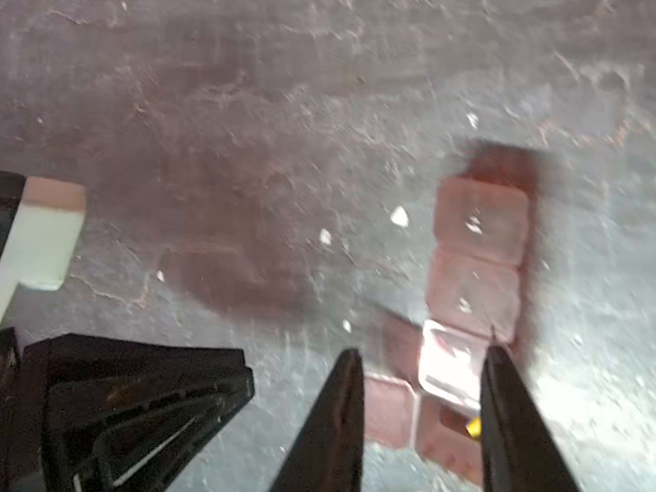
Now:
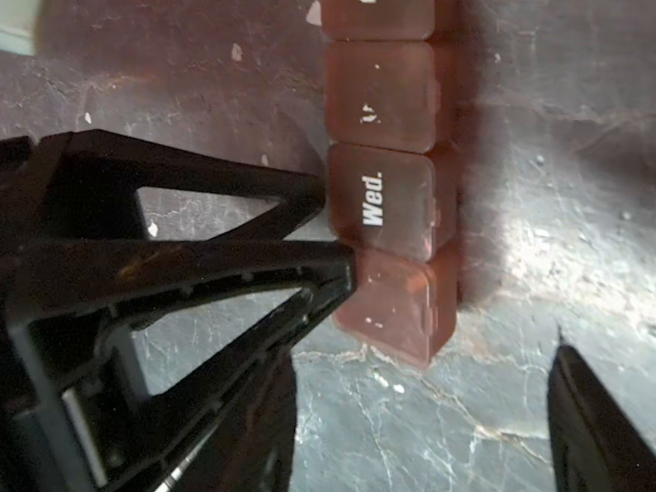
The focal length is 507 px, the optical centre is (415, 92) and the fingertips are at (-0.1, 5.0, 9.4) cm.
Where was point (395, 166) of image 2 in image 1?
[480, 346]
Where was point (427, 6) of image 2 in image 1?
[519, 245]
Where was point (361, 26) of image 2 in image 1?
[466, 245]
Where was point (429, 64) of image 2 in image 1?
[515, 282]
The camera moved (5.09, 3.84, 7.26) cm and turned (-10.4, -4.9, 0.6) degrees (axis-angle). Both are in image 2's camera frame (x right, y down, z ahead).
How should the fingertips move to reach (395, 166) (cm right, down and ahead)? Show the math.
In image 1: (480, 346)
Lens distortion: small
With the camera's turn undone = (480, 346) rotated by (10.4, 4.9, -0.6) degrees = (521, 241)
Parallax in x = 521 - 395 = 126 px
Pixels from centre = 521 - 415 = 106 px
Depth = (focal length × move right - pixels from centre × move ahead) / parallax = (507 × 5.09 - 106 × 7.26) / 126 = (2580.63 - 769.56) / 126 = 1811.07 / 126 = 14.4 cm
Right of the camera = (x - centre x) × depth / focal length = (395 - 415) × 14.4 / 507 = -0.6 cm
Down from the camera = (y - centre y) × depth / focal length = (166 - 92) × 14.4 / 507 = 2.1 cm
Offset = (right, down, depth) - fingertips = (-0.6, 2.1, 14.4) - (-0.1, 5.0, 9.4) = (-0.5, -2.9, 5.0) cm
If I closed now, would that point be between the fingertips? no
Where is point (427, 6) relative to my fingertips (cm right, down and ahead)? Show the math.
In image 1: (519, 245)
Lens distortion: small, but non-square pixels can throw off triangulation
Depth ≈ 13.1 cm
Right of the camera = (x - centre x) × depth / focal length = (427 - 415) × 13.1 / 507 = 0.3 cm
Down from the camera = (y - centre y) × depth / focal length = (6 - 92) × 13.1 / 507 = -2.2 cm
Offset = (right, down, depth) - fingertips = (0.3, -2.2, 13.1) - (-0.1, 5.0, 9.4) = (0.4, -7.2, 3.7) cm
If I closed now, would that point be between the fingertips? no
